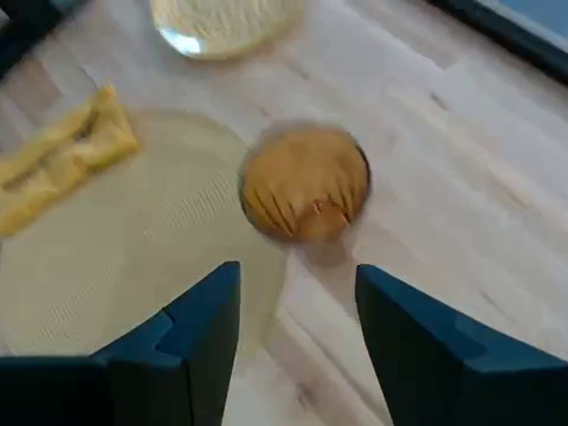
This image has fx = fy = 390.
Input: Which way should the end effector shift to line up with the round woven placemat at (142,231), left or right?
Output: To reach the round woven placemat at (142,231), the hand has to go left.
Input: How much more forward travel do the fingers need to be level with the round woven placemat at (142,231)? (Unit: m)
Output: The fingertips would draw level with the round woven placemat at (142,231) after a forward move of 0.322 m.
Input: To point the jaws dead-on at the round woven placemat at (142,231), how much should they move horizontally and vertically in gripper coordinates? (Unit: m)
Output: The in-plane displacement from the gripper axis to the round woven placemat at (142,231) amounts to 0.156 m to the left and 0.123 m down.
